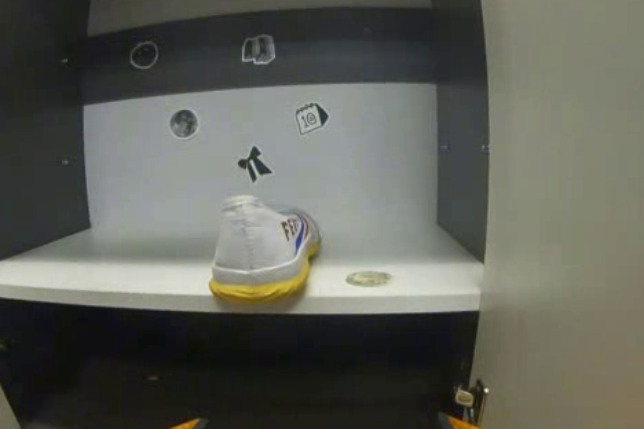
**What's the distance from my viewpoint to the white shoe (cm)? Number only.**
27.2

**How wide is the white shoe where the fingers would close on it (cm)? Number only.**
6.2

